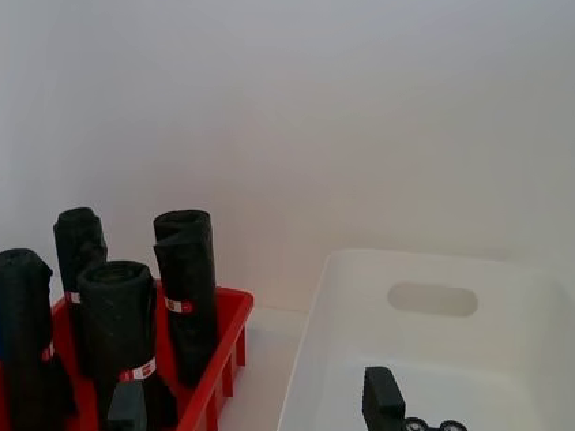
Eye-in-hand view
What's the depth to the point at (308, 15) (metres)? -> 0.500m, roughly.
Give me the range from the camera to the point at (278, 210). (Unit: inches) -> Roughly 22.8in.
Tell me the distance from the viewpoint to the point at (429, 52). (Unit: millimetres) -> Approximately 490mm.
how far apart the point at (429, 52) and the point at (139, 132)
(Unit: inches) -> Around 12.0in.
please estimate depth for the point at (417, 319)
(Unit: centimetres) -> Roughly 51.1cm from the viewpoint.
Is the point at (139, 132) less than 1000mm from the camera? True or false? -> true
